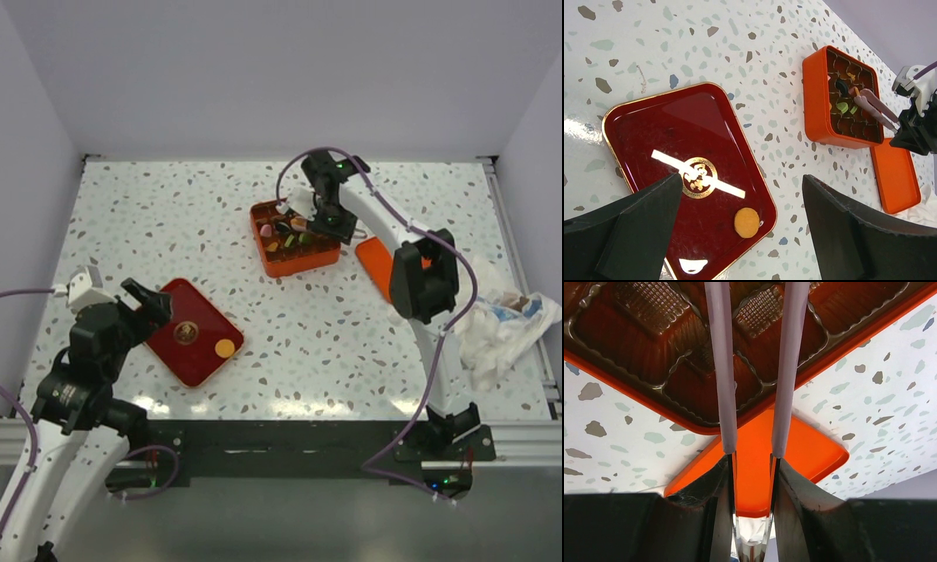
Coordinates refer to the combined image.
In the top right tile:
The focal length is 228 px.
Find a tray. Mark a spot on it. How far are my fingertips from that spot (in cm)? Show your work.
Where the fingertips would meet: pixel (741, 179), depth: about 14.8 cm
Tray: pixel (742, 176), depth: about 34.9 cm
Forward = object depth - fingertip depth = 34.9 - 14.8 = 20.1 cm
Right of the fingertips: about -1.1 cm
Down from the fingertips: about 2.9 cm
Distance = sqrt(forward^2 + right^2 + down^2) = sqrt(20.1^2 + (-1.1)^2 + 2.9^2) = 20.3 cm
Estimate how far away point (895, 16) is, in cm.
58.6
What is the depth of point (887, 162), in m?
0.590
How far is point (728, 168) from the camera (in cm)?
33.9
